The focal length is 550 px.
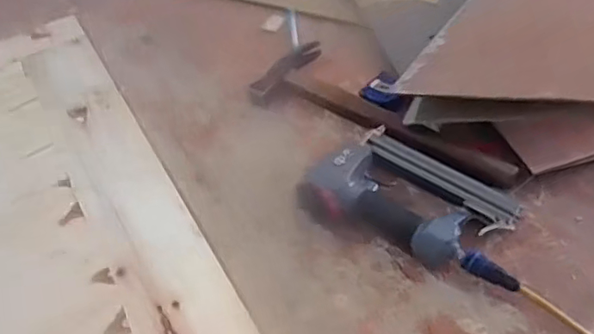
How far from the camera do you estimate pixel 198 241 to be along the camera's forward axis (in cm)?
67.0

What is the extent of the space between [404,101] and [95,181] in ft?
1.449

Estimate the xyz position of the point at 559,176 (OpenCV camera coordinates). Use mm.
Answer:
(337, 13, 705)

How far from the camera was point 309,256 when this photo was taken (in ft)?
2.194

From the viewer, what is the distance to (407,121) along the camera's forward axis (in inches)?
29.32

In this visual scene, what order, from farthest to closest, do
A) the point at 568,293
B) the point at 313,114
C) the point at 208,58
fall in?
the point at 208,58 > the point at 313,114 > the point at 568,293

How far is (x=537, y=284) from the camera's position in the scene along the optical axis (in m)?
0.622

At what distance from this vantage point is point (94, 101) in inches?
33.69

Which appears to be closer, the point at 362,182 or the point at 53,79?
the point at 362,182

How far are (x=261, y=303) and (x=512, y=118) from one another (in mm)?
384

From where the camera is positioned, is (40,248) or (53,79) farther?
(53,79)

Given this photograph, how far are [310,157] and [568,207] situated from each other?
0.336m

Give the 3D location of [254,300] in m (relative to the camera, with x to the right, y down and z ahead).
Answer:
(-0.049, 0.155, 0.635)

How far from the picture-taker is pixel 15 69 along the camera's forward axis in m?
0.906

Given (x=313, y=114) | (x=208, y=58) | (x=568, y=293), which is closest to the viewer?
(x=568, y=293)

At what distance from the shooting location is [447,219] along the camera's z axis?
66.0 cm

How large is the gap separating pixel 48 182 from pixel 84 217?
0.084 meters

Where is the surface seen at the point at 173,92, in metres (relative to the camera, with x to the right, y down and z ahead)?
(-0.195, -0.118, 0.868)

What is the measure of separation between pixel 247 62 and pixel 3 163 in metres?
0.391

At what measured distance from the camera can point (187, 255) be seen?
0.658 metres

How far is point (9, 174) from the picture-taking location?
2.486ft

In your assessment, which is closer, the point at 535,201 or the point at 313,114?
the point at 535,201

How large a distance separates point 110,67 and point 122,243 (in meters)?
0.359
